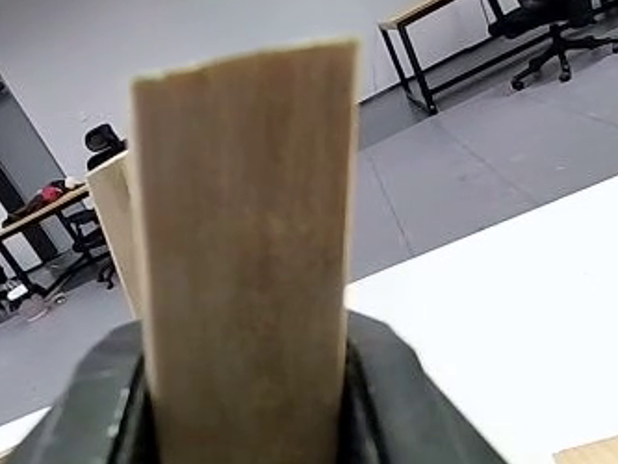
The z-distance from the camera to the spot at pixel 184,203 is 6 cm.
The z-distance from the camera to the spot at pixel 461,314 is 41 cm.
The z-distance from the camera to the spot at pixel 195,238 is 6 cm.
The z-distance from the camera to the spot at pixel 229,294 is 6 cm.
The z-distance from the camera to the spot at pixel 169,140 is 6 cm.
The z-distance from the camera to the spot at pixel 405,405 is 7 cm.
